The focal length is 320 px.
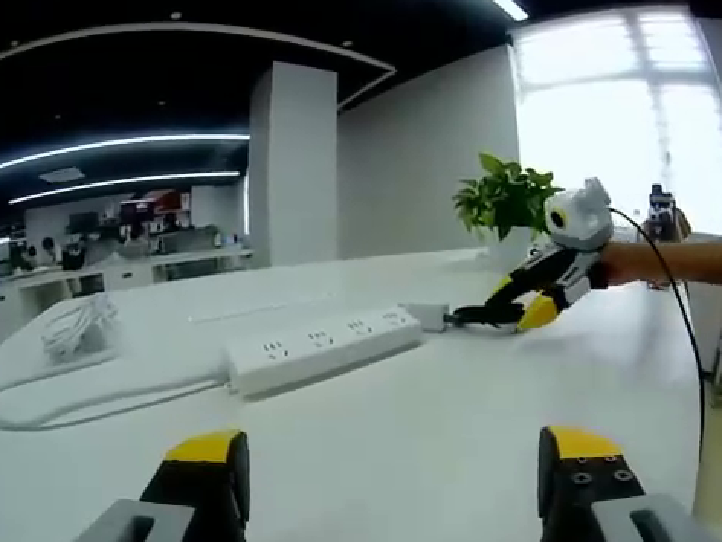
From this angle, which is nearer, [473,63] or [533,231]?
[533,231]

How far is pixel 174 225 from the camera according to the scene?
4.68 m

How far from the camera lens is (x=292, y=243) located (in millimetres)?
2915

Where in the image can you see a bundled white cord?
[78,327]

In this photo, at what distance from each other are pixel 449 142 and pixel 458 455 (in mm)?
3025

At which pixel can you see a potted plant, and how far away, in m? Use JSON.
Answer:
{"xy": [504, 196], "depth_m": 0.879}

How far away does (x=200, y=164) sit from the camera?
15.953ft

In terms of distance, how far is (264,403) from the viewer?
229 mm

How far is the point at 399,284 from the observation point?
0.69 meters

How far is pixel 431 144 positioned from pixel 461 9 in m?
1.38

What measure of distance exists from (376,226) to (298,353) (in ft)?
11.57

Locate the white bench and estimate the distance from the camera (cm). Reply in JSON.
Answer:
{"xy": [386, 467], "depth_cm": 15.5}

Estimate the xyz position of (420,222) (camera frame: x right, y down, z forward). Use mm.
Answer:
(590, -490, 3173)

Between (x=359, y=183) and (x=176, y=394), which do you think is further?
(x=359, y=183)

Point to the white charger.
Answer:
[422, 315]

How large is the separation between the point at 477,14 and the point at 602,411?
116.73 inches

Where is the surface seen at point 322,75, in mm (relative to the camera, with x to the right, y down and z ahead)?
(-429, -2030, 2915)

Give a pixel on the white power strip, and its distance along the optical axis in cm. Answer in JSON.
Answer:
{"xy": [327, 350], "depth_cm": 27.8}

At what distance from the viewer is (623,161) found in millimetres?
1570

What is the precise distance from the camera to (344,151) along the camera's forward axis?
162.49 inches

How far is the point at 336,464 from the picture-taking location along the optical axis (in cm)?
16.0

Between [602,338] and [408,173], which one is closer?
[602,338]
